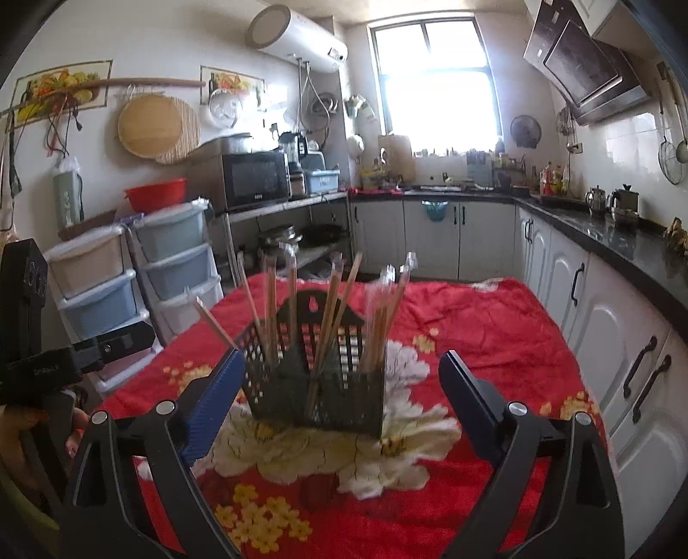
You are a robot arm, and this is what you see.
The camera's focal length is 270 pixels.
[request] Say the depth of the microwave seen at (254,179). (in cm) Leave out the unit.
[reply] 113
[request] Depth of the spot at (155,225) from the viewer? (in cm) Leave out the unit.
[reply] 75
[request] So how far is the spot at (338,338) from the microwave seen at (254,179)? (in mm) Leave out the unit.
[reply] 1075
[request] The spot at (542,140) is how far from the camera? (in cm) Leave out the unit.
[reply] 149
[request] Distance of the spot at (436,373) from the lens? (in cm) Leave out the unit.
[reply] 35
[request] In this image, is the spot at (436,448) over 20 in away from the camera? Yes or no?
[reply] no
